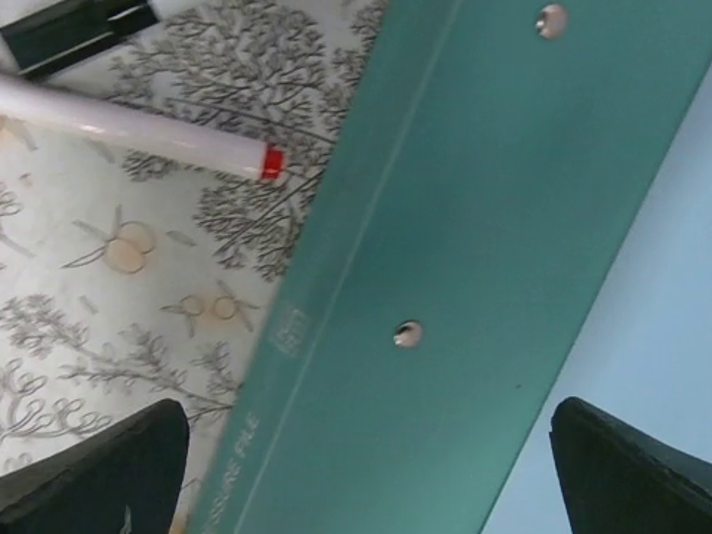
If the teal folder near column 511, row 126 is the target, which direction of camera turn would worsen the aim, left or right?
Left
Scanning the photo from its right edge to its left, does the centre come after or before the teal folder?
After
